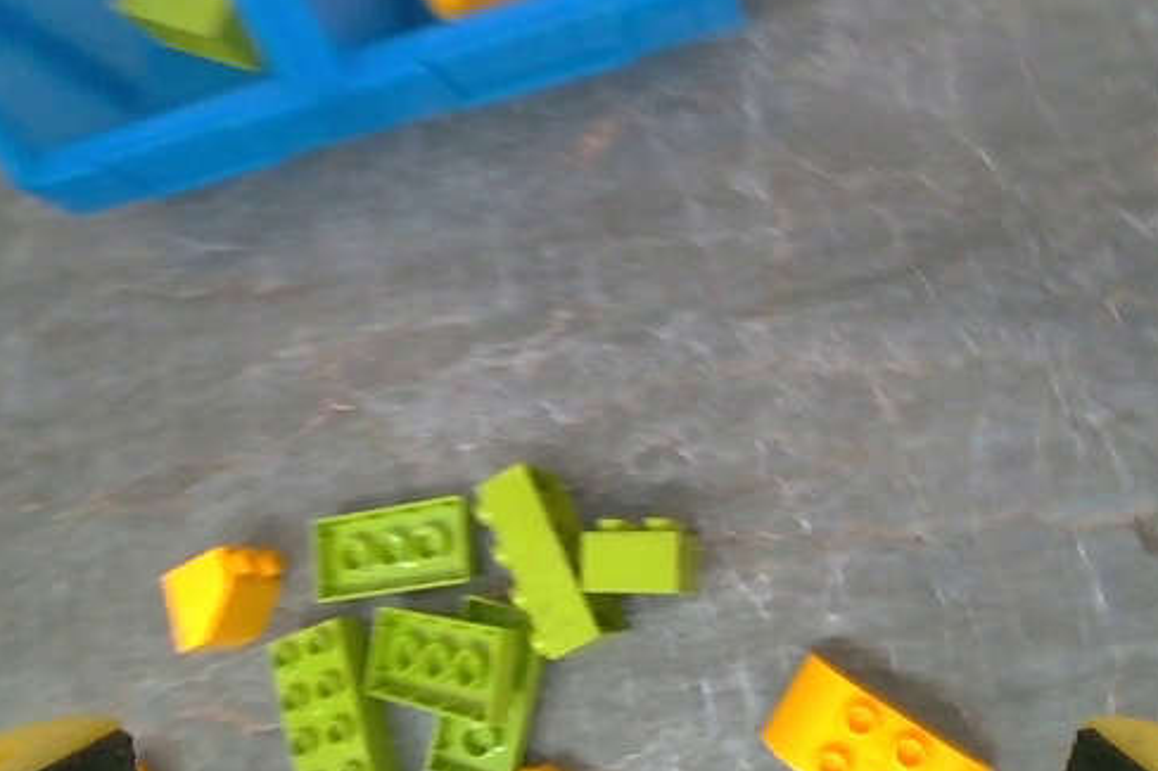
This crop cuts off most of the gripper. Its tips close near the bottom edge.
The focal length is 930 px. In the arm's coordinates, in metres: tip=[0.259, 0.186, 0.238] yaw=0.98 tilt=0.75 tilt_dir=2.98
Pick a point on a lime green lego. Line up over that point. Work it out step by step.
Lime green lego: at (342, 760)
Where the gripper would land: (844, 659)
Offset right in the picture ≈ -0.173 m
Offset up in the picture ≈ -0.037 m
Picture right, in the arm's axes = (cos(yaw), sin(yaw)) = (cos(0.98), sin(0.98)) = (0.557, 0.830)
Picture up, in the arm's axes = (-sin(yaw), cos(yaw)) = (-0.830, 0.557)
Move = offset right * picture right + offset up * picture up = -0.173 * (0.557, 0.830) + (-0.037) * (-0.830, 0.557) = (-0.066, -0.164) m
Goal = tip + move = (0.259, 0.186) + (-0.066, -0.164) = (0.193, 0.022) m
Length of the move = sqrt((-0.066)^2 + (-0.164)^2) = 0.177 m
Lined up already (within 0.02 m)? 0.177 >= 0.02, so no
